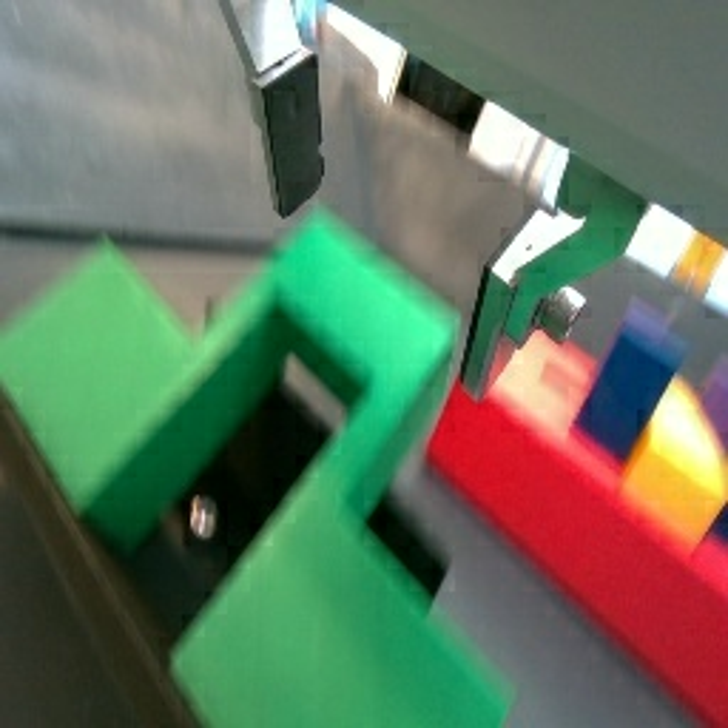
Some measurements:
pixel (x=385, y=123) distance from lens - 24.1 inches
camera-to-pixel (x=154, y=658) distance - 3.6 inches
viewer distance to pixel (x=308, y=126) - 6.0 inches
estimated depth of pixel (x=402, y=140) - 23.7 inches
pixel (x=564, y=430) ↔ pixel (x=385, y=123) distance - 18.0 inches
